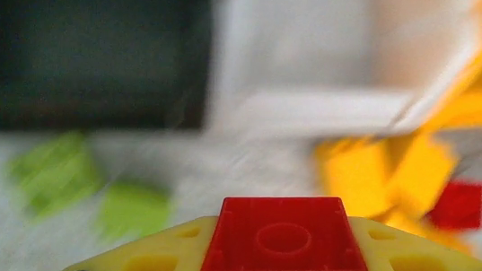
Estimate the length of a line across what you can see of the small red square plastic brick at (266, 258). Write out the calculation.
Actual size ~ 2.7 cm
Edges: (205, 258), (363, 258)
Apparent size = 363 - 205 = 158 px
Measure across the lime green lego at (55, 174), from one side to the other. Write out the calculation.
Actual size ~ 3.0 cm
Edges: (41, 145), (70, 204)
Apparent size = sqrt((70 - 41)**2 + (204 - 145)**2) = 66 px
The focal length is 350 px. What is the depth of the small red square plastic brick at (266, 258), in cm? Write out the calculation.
Distance from the camera = focal length * actual size / apparent size = 350 * 2.7 / 158 = 6.0 cm
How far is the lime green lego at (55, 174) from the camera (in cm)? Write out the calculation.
Distance from the camera = focal length * actual size / apparent size = 350 * 3.0 / 66 = 15.9 cm
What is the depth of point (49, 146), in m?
0.162
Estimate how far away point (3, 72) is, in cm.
17.3
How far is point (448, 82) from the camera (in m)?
0.178
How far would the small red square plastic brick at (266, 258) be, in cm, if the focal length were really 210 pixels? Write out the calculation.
Distance from the camera = focal length * actual size / apparent size = 210 * 2.7 / 158 = 3.6 cm
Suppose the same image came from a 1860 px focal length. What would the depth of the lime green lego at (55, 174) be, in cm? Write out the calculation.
Distance from the camera = focal length * actual size / apparent size = 1860 * 3.0 / 66 = 84.5 cm
